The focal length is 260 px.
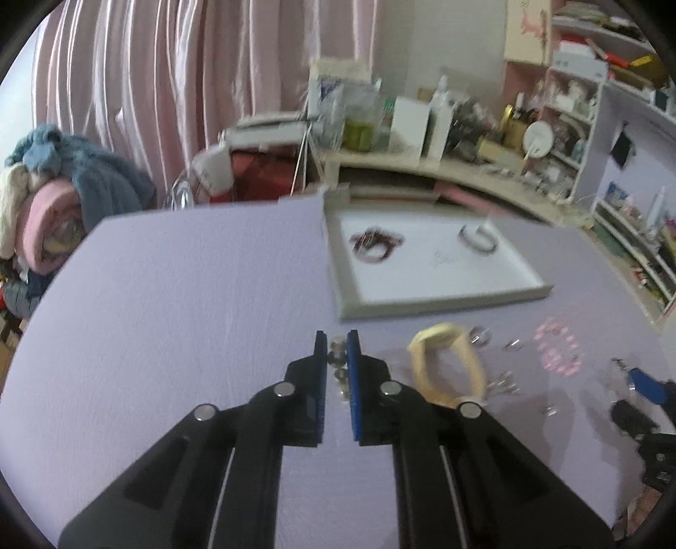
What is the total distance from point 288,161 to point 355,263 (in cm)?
61.8

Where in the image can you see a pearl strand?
(338, 372)

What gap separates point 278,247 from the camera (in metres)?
0.313

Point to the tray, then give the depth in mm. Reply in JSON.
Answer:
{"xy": [444, 302], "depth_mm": 237}

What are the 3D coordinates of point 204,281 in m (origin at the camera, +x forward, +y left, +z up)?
(0.261, 0.147, -0.006)

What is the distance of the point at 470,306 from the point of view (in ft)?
0.822

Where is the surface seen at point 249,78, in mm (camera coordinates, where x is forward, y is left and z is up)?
(697, 318, 715)

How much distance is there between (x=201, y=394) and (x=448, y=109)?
90.5 centimetres

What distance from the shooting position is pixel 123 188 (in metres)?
0.665

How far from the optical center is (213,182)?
1.742 feet

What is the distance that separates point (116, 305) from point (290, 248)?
23.1cm

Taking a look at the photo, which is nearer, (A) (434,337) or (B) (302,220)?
(A) (434,337)

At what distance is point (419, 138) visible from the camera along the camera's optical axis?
70.3 centimetres

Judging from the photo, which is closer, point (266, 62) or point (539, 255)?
point (539, 255)

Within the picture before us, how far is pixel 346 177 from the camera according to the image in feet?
2.346

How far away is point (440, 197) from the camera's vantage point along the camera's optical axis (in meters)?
0.776

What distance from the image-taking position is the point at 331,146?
67.1 cm

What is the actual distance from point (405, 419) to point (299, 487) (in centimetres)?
12.9

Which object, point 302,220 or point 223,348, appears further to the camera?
point 302,220
